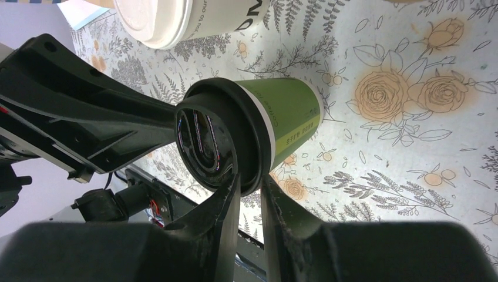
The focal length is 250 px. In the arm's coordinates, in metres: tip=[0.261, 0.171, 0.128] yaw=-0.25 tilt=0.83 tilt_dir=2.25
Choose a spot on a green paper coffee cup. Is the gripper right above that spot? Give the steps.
Green paper coffee cup: pixel (248, 120)
Going straight down, the gripper lands at: (268, 164)
Error right in the image ≈ -0.012 m
Error up in the image ≈ 0.028 m
Image right, in the arm's axes = (cos(yaw), sin(yaw)) = (cos(-0.25), sin(-0.25)) = (0.969, -0.247)
Image up, in the arm's axes = (-sin(yaw), cos(yaw)) = (0.247, 0.969)
Move = error right × image right + error up × image up = -0.012 × (0.969, -0.247) + 0.028 × (0.247, 0.969) = (-0.005, 0.030) m
Goal = tip + move = (0.261, 0.171) + (-0.005, 0.030) = (0.256, 0.201) m
Length of the move = √((-0.005)² + 0.030²) = 0.030 m
Lined up (within 0.02 m)? 0.030 ≥ 0.02, so no
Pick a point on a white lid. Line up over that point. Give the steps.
White lid: pixel (154, 19)
Going straight down, the gripper lands at: (268, 164)
Error right in the image ≈ -0.084 m
Error up in the image ≈ 0.085 m
Image right, in the arm's axes = (cos(yaw), sin(yaw)) = (cos(-0.25), sin(-0.25)) = (0.969, -0.247)
Image up, in the arm's axes = (-sin(yaw), cos(yaw)) = (0.247, 0.969)
Move = error right × image right + error up × image up = -0.084 × (0.969, -0.247) + 0.085 × (0.247, 0.969) = (-0.060, 0.103) m
Goal = tip + move = (0.261, 0.171) + (-0.060, 0.103) = (0.201, 0.274) m
Length of the move = √((-0.060)² + 0.103²) = 0.119 m
Lined up to begin with (within 0.02 m)? 0.119 ≥ 0.02, so no
